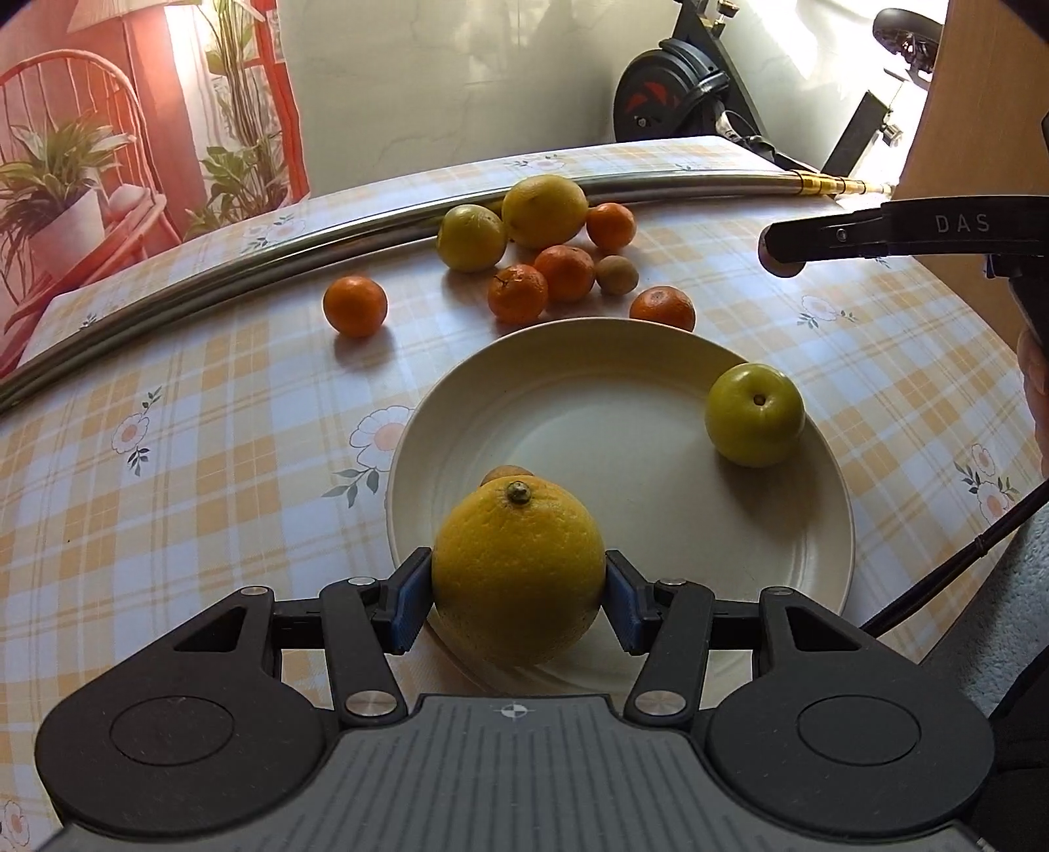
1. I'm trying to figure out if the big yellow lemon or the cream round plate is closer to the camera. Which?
Between the big yellow lemon and the cream round plate, the one that comes first in depth is the big yellow lemon.
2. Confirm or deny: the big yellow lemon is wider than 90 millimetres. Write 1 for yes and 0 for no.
0
